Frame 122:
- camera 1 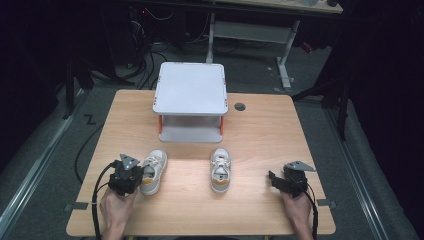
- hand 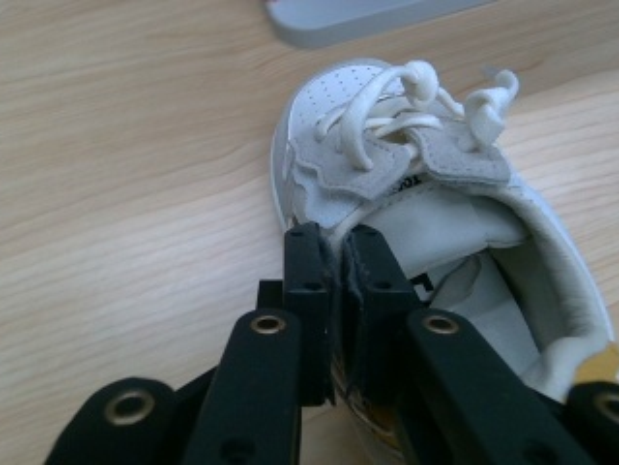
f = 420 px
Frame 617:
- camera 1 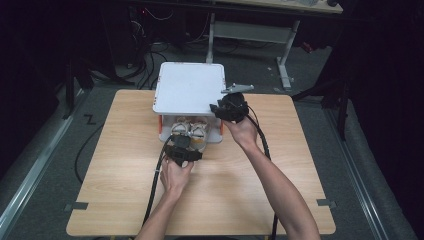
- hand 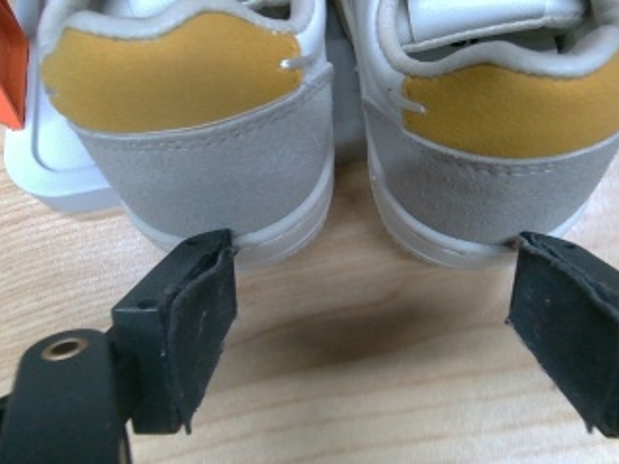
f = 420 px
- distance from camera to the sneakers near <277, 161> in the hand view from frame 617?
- Somewhere near 8.2 cm.
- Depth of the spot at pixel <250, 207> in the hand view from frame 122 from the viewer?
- Depth: 18.5 cm.
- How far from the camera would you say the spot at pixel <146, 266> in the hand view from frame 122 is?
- Depth: 17.4 cm.
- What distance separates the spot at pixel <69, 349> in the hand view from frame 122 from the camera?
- Maybe 15.9 cm.
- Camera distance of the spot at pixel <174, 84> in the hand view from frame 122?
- About 21.9 cm.
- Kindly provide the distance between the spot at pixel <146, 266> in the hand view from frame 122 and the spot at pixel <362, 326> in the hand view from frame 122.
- Around 12.3 cm.
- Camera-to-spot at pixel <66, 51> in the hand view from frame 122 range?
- 23.4 cm, roughly.
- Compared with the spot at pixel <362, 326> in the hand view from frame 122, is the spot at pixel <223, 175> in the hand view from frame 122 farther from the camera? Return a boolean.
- true
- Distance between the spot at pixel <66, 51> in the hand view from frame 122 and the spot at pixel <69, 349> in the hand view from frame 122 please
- Around 17.4 cm.
